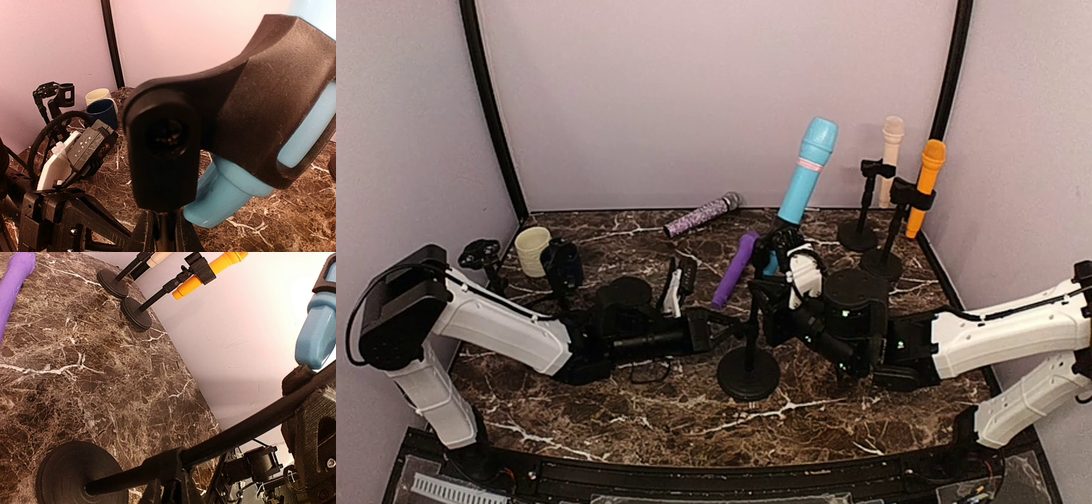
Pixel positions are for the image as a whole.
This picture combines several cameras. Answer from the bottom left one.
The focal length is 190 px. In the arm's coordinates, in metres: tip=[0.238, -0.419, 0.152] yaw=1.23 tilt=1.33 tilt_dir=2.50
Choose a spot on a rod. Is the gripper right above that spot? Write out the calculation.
Rod: at (243, 427)
Where the gripper would land: (69, 498)
Offset right in the image: about 0.007 m
Offset up in the image: about 0.023 m
Image right, in the arm's axes = (cos(yaw), sin(yaw)) = (cos(1.23), sin(1.23)) = (0.334, 0.942)
Image up, in the arm's axes = (-sin(yaw), cos(yaw)) = (-0.942, 0.334)
Move = offset right * image right + offset up * image up = 0.007 * (0.334, 0.942) + 0.023 * (-0.942, 0.334) = (-0.019, 0.014) m
Goal = tip + move = (0.238, -0.419) + (-0.019, 0.014) = (0.219, -0.405) m
Length of the move = sqrt((-0.019)^2 + 0.014^2) = 0.024 m
Lined up (within 0.02 m)? 0.024 >= 0.02, so no
